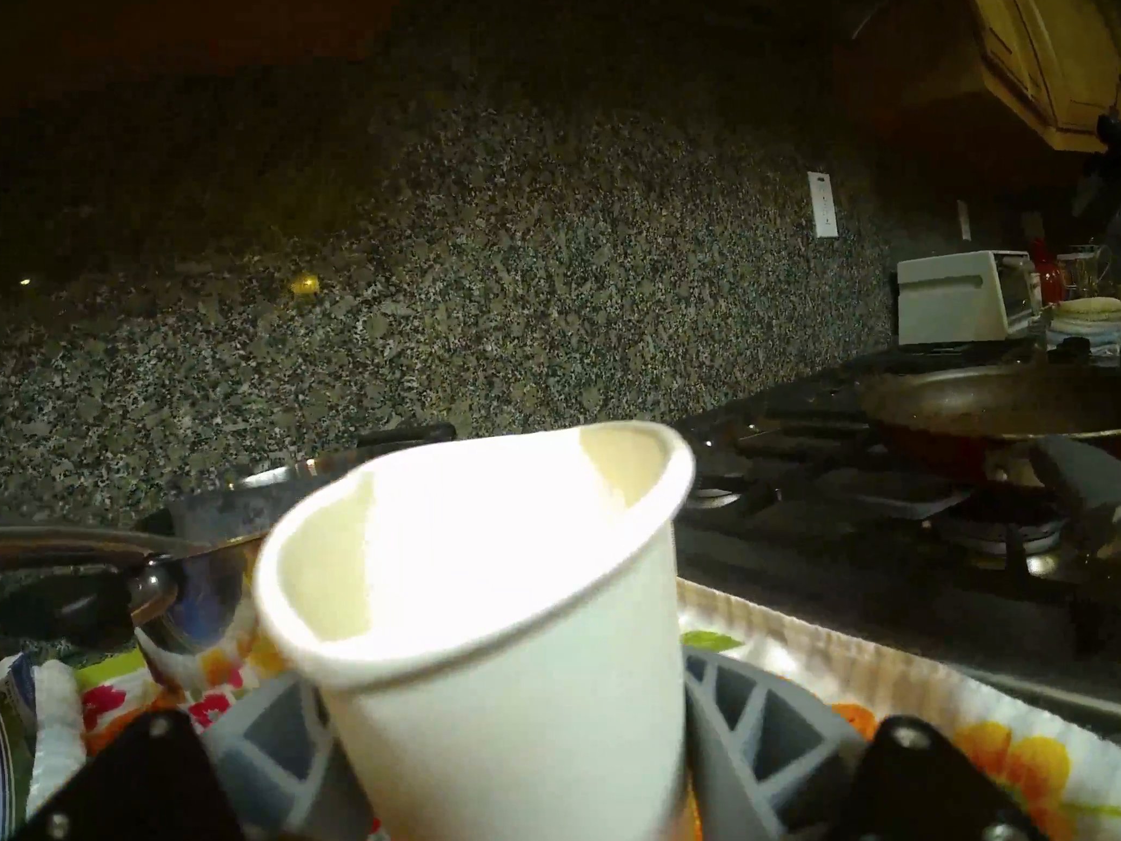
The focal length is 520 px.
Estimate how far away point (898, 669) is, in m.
0.178
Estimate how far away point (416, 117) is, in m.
0.474
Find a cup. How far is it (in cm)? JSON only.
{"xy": [504, 746], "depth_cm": 6.5}
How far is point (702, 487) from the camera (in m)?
0.387
